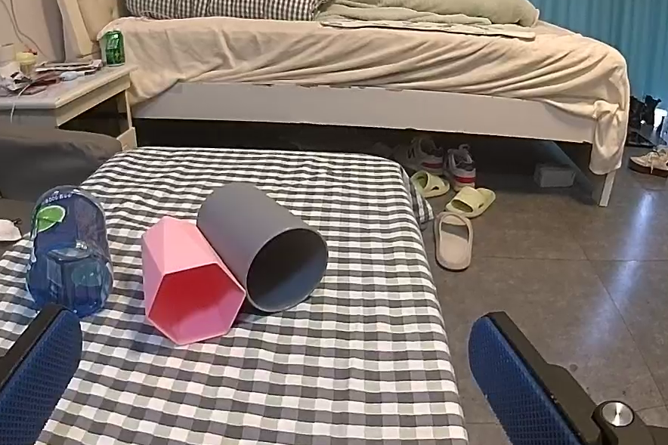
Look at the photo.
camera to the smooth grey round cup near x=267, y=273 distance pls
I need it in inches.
Estimated at 14.2 inches.
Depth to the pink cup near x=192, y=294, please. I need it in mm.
Its depth is about 309 millimeters.
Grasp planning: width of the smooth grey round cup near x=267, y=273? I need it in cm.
6.0 centimeters
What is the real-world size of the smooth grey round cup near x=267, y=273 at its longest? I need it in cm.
I make the smooth grey round cup near x=267, y=273 about 11.3 centimeters.
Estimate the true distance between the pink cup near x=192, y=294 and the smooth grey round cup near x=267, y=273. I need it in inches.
roughly 2.8 inches
